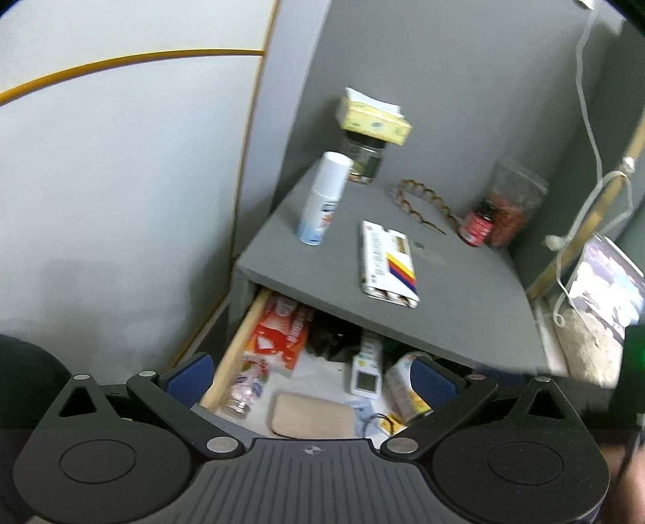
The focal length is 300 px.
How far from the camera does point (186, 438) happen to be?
6.4cm

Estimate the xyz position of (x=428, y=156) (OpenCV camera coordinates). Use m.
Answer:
(0.276, -0.322, 0.621)

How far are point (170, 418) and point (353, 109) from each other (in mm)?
576

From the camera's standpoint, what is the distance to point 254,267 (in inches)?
15.35

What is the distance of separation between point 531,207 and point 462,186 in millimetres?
183

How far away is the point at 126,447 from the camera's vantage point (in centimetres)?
5.5

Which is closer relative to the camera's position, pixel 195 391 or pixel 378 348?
pixel 195 391

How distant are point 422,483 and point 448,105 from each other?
0.717 metres

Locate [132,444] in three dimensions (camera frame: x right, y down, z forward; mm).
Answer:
(-40, 33, 56)

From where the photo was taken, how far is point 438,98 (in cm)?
52.4

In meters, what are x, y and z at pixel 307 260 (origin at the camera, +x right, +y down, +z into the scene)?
(-0.001, -0.050, 0.429)

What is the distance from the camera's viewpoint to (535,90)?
16.97 inches

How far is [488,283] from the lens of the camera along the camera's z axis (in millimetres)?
535

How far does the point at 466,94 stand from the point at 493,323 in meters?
0.484

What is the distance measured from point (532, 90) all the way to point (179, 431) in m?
0.808

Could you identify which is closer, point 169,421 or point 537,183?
point 169,421

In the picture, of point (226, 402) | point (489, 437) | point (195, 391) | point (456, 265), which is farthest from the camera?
point (456, 265)

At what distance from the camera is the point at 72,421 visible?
59mm

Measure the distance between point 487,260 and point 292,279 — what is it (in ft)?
1.510

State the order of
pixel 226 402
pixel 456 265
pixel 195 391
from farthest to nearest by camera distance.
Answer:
pixel 456 265 → pixel 226 402 → pixel 195 391

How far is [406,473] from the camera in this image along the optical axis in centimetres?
5.3

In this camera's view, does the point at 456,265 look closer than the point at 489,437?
No

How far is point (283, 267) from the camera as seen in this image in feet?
1.333
